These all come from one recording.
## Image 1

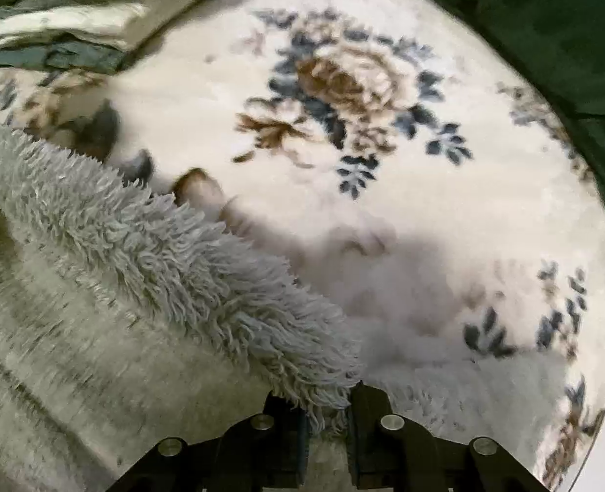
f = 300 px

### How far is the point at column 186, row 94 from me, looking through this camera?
Approximately 7 inches

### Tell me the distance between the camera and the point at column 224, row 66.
Approximately 7 inches

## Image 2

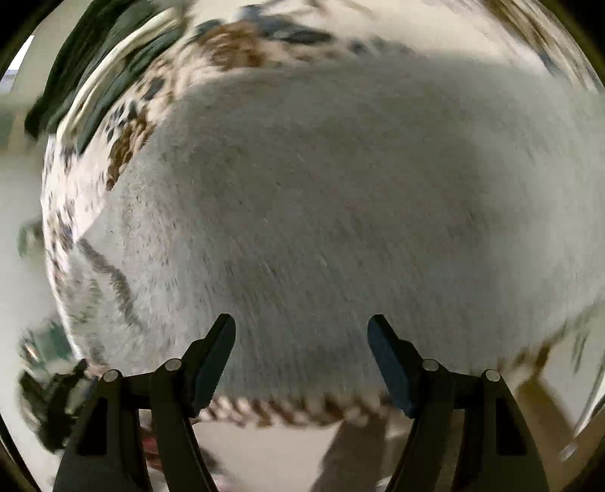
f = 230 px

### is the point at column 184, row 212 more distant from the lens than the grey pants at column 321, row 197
Yes

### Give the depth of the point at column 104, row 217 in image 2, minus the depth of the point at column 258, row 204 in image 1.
4 inches

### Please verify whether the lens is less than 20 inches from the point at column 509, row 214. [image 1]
Yes

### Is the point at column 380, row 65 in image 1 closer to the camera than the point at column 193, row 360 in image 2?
No

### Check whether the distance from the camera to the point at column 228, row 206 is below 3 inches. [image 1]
No

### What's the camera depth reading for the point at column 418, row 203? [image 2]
Approximately 6 inches

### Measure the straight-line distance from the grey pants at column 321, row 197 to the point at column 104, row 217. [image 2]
Approximately 13 inches

